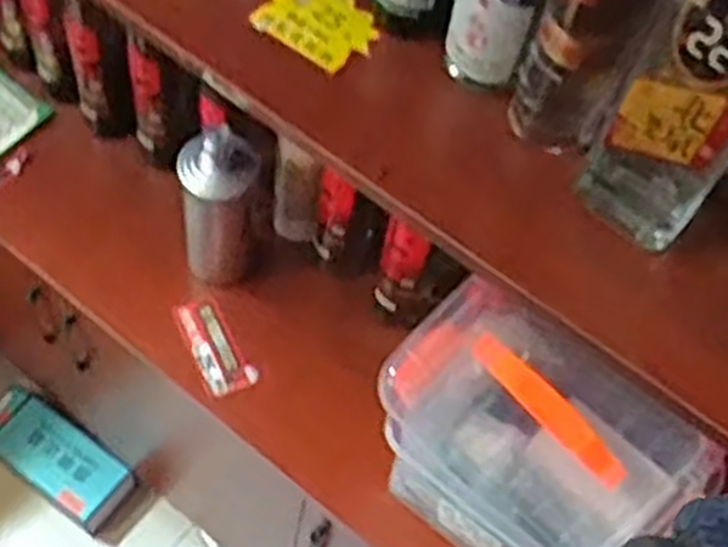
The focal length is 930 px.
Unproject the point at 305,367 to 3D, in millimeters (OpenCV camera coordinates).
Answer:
(-66, 106, 1023)

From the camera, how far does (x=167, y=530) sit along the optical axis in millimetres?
1444

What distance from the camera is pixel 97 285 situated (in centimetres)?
100.4

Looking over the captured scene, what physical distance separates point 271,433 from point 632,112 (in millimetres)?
501

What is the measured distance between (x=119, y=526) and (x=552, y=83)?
1.055 metres

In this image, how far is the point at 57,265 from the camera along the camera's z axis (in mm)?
1018

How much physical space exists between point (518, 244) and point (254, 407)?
1.240ft

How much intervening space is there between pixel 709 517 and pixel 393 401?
0.404 metres

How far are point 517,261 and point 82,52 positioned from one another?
57.7 cm

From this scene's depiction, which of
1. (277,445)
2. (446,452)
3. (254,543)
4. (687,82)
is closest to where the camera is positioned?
(687,82)

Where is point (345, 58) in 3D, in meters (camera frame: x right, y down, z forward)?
(-0.017, -0.168, 0.781)

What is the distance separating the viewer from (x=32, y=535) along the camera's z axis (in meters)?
1.431

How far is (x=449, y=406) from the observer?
2.714 feet

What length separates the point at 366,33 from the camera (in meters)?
0.799

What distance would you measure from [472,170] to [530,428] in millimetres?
263

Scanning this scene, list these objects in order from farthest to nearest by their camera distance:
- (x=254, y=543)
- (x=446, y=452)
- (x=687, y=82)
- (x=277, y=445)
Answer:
(x=254, y=543)
(x=277, y=445)
(x=446, y=452)
(x=687, y=82)

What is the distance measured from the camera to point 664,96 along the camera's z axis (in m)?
0.614

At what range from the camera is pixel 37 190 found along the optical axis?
3.618ft

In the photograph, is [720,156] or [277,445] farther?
[277,445]

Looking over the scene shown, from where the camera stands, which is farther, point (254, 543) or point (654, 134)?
point (254, 543)

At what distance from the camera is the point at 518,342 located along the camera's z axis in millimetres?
851

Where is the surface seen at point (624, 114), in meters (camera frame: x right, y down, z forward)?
(0.165, -0.098, 0.636)

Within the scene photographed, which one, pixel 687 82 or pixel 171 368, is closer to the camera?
pixel 687 82
